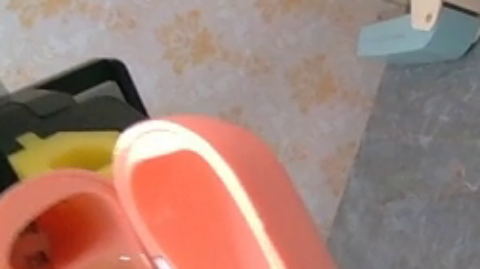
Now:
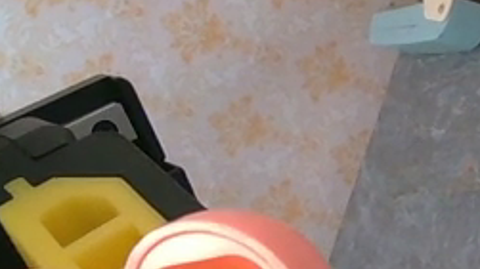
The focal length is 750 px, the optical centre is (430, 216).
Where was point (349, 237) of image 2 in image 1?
[337, 245]
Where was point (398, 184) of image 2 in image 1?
[387, 190]
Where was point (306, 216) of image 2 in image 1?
hidden
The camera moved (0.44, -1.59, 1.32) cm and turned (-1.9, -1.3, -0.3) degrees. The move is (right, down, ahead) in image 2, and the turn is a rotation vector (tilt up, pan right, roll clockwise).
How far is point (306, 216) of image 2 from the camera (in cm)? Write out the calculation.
In image 1: hidden, so can't triangulate
Estimated depth: about 75.3 cm
